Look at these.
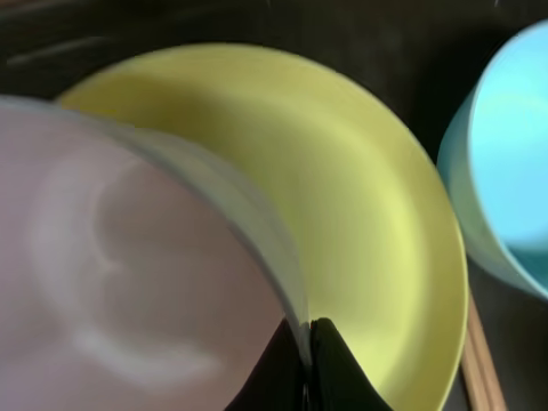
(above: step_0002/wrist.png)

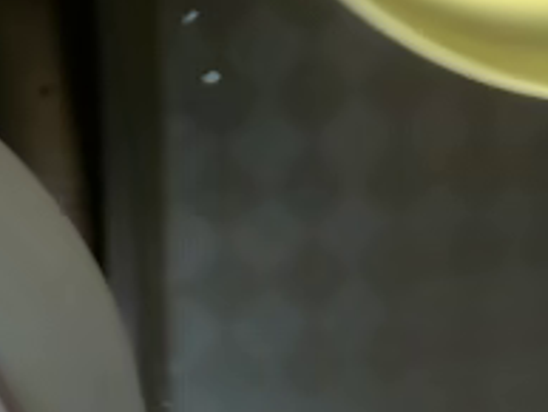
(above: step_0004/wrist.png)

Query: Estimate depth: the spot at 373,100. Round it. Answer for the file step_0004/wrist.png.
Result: From the lens, the spot at 373,100 is about 18 centimeters away.
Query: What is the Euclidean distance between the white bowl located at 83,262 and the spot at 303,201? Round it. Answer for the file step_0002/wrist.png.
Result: distance from the white bowl located at 83,262 to the spot at 303,201 is roughly 9 centimeters
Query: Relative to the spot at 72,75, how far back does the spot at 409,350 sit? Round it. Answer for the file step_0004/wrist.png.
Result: The spot at 409,350 sits deeper in the scene than the spot at 72,75, by 4 centimeters.
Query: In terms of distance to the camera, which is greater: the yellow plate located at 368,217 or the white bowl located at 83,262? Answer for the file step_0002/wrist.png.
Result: Of the yellow plate located at 368,217 and the white bowl located at 83,262, the camera is farther from the yellow plate.
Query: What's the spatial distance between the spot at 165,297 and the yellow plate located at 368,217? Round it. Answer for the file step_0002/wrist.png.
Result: The actual distance between the spot at 165,297 and the yellow plate located at 368,217 is close to 9 centimeters.
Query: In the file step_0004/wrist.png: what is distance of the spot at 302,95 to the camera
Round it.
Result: The spot at 302,95 has a depth from the camera of 18 centimeters.
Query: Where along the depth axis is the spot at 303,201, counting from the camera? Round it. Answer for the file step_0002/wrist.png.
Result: The image puts the spot at 303,201 at a depth of 17 centimeters.
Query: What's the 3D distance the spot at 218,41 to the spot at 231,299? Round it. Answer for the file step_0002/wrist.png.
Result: Measured point to point, the spot at 218,41 and the spot at 231,299 are 12 centimeters apart.
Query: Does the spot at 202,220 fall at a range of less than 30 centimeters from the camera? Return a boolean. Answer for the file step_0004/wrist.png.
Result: true
